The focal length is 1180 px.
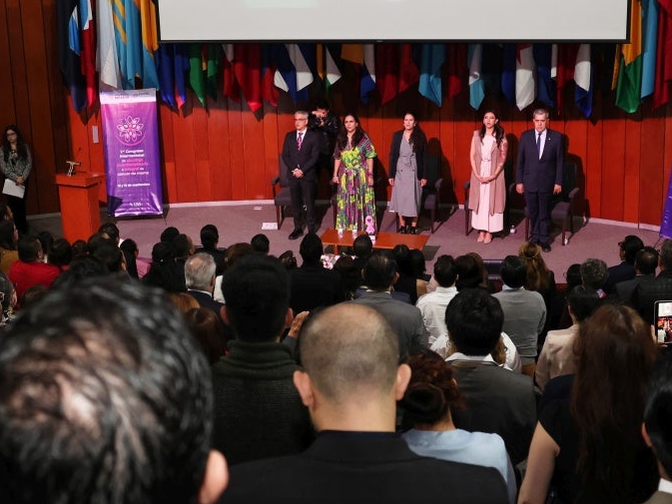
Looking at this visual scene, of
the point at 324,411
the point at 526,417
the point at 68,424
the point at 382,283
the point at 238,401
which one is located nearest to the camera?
the point at 68,424

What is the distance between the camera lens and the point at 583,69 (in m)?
10.0

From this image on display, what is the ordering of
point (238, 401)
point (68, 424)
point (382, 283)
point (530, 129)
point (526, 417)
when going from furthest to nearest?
1. point (530, 129)
2. point (382, 283)
3. point (526, 417)
4. point (238, 401)
5. point (68, 424)

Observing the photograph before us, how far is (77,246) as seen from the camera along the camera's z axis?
6.76 m

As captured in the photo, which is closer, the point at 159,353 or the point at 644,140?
the point at 159,353

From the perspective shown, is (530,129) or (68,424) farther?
(530,129)

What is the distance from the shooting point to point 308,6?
10.2m

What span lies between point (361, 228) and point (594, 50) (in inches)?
97.5

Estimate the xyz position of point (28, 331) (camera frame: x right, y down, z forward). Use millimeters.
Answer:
(-256, 67, 974)

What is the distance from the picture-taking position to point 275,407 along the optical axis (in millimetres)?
3107

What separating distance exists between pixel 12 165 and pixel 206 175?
1925 mm

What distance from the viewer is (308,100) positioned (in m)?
11.1

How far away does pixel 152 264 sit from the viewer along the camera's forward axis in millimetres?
6505

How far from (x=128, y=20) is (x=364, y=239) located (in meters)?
4.31

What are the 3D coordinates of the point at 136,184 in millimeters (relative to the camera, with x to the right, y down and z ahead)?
(-1853, -630, 10864)

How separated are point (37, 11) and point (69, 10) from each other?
1.20ft

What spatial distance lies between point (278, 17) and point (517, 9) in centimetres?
207

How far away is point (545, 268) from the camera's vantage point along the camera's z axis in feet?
20.9

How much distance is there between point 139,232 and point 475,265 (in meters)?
5.72

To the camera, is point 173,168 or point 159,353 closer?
point 159,353

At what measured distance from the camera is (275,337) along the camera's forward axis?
3271 millimetres

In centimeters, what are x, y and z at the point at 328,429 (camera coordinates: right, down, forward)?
(-2, 33, 221)

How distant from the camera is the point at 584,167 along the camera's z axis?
10679 millimetres
